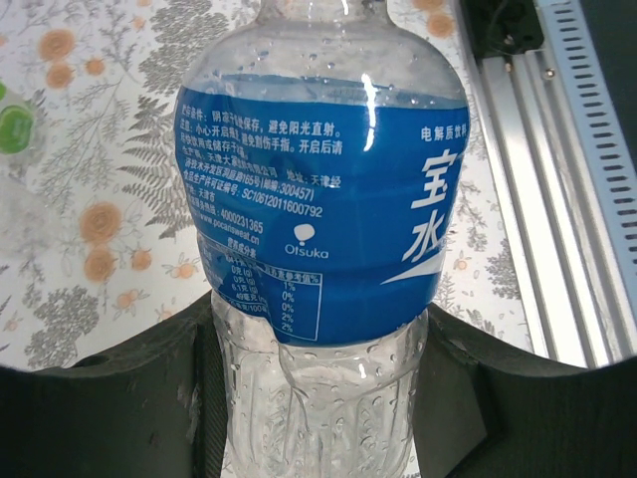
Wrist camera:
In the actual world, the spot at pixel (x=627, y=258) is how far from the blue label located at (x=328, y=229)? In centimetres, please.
38.6
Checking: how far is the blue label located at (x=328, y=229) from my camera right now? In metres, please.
0.064
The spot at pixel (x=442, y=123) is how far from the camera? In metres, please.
0.064
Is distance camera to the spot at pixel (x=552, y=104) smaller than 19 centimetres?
no
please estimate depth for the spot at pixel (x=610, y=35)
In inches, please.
15.5
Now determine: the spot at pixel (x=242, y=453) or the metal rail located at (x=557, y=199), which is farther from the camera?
metal rail located at (x=557, y=199)
